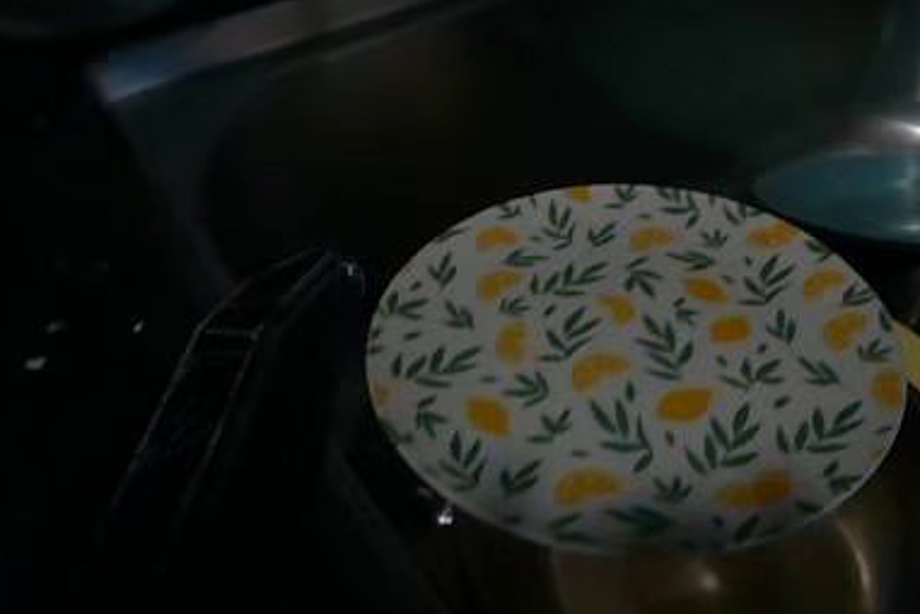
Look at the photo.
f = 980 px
### How far does the camera sit from the plate at (x=612, y=371)?
34.4 centimeters

### Please work out how wide the plate at (x=612, y=371) is.
18.8 centimeters

